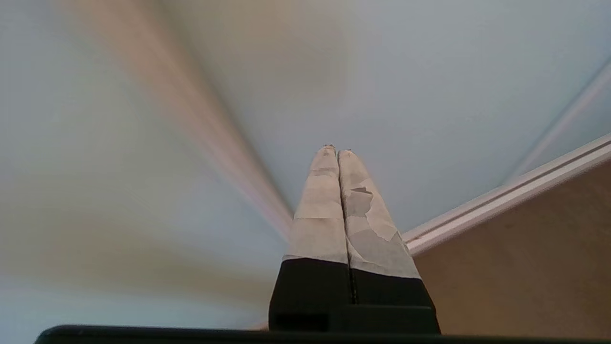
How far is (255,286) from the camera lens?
1.973ft

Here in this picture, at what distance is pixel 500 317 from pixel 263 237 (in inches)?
30.24

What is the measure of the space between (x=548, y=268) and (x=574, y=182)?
32.6cm

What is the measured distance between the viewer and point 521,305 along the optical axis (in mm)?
845

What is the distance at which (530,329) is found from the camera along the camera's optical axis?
78.0 cm

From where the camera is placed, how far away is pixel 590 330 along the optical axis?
2.601 feet

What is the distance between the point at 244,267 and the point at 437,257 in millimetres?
660

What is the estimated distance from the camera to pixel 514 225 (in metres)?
0.956

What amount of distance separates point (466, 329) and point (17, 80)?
0.959 meters

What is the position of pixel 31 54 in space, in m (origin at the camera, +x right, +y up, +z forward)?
(-0.133, 0.058, 0.146)

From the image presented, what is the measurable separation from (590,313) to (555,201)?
1.082ft

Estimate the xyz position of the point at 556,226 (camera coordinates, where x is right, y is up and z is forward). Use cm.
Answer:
(77.1, -16.1, 93.8)

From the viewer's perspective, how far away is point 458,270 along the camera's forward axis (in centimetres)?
91.3

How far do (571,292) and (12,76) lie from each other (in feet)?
3.873

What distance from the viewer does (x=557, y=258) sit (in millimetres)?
891

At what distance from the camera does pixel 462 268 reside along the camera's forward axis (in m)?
0.915

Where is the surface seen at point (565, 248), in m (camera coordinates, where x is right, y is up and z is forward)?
(0.768, -0.220, 0.903)

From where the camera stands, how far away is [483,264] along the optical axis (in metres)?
0.912
